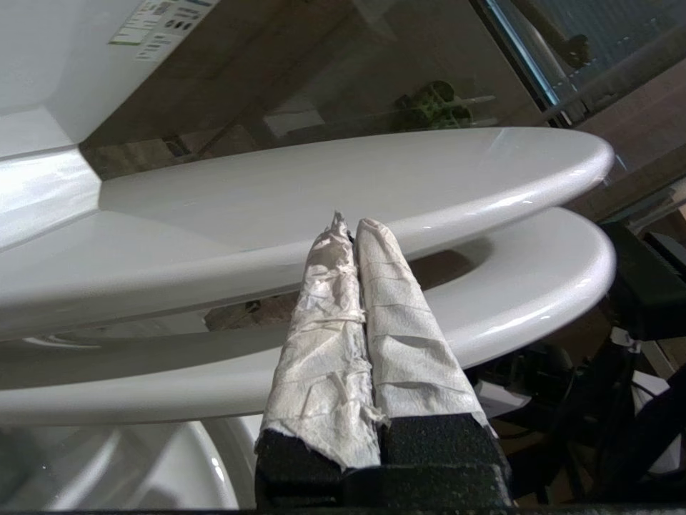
Quick check: how far is point (478, 91) from point (628, 150) in metres?
0.5
In the actual world, point (228, 434) is how far from point (652, 129) in metres?
1.5
distance camera point (672, 120)
Report lengths in metres.
1.5
How far does point (652, 129) lie from the point of view of this shot in metres?
1.5
